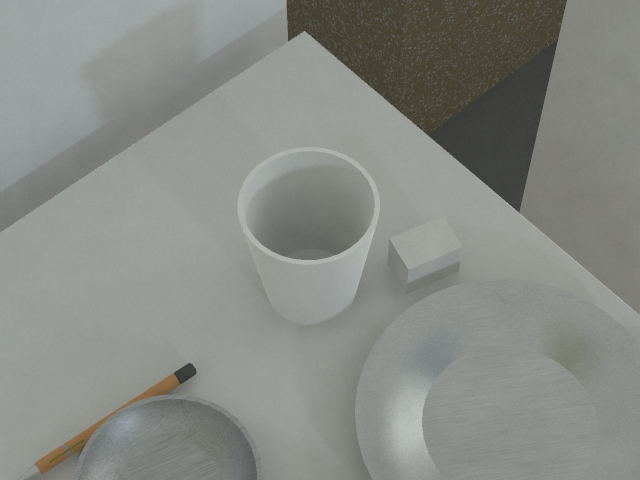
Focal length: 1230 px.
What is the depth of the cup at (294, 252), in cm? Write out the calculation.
Physical size ≈ 10.8 cm
Endpoints: (277, 311), (325, 148)
Size in pixels = √((325 − 277)² + (311 − 148)²) = 170 px
Depth = focal length × physical size / size in pixels = 1230 × 10.8 / 170 = 78.1 cm
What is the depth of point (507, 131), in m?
2.01
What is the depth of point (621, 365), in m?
0.73
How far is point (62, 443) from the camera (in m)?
0.72
